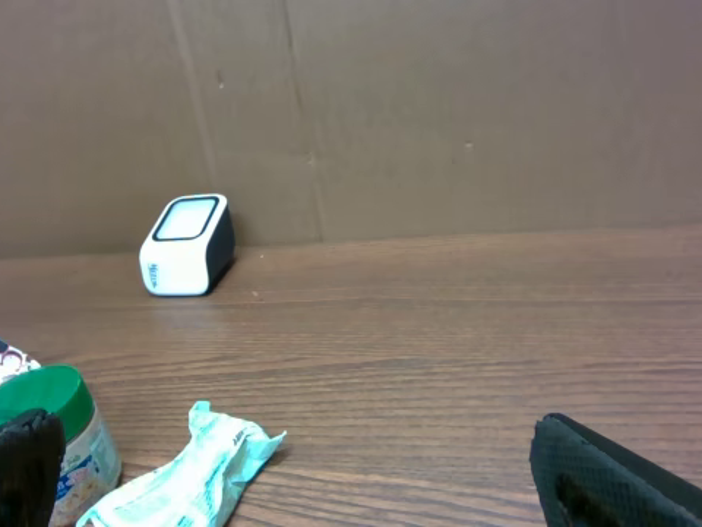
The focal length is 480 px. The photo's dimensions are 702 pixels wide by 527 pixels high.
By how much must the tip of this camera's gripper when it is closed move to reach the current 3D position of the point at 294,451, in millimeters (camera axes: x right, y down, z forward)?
(-31, 96, 233)

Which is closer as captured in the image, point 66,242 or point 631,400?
point 631,400

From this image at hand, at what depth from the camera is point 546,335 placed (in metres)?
0.414

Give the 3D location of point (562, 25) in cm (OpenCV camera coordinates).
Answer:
(21.3, -24.1, 49.7)

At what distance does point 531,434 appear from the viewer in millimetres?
323

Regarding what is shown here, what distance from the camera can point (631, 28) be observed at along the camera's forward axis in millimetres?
491

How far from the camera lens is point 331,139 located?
23.22 inches

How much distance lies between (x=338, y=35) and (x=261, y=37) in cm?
9.3

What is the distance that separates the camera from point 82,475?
28.1 cm

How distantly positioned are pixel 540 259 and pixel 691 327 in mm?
156

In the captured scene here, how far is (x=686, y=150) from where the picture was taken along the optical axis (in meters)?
0.534

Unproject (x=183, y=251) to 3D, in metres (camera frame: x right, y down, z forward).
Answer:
(-0.194, -0.014, 0.534)

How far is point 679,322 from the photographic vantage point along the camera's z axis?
0.411 meters

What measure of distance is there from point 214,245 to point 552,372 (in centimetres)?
38.0

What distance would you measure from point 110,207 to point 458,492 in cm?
63.3

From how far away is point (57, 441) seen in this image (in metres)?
0.091

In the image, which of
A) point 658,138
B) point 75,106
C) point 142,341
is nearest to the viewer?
point 142,341

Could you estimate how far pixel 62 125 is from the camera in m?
0.646

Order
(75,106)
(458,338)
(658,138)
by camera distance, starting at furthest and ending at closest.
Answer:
(75,106) → (658,138) → (458,338)

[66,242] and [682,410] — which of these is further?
[66,242]

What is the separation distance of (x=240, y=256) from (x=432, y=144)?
28.8 cm

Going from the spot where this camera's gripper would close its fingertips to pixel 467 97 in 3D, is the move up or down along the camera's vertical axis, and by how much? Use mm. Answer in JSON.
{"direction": "up", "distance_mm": 221}

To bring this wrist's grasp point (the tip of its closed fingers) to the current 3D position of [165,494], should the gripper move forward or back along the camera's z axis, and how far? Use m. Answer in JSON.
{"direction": "forward", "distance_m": 0.178}

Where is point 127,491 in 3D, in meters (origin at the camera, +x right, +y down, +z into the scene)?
(-0.132, 0.135, 0.269)

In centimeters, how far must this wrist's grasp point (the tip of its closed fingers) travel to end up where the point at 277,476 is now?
24.4

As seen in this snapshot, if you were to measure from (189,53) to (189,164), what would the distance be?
144mm

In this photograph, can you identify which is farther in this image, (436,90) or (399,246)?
(399,246)
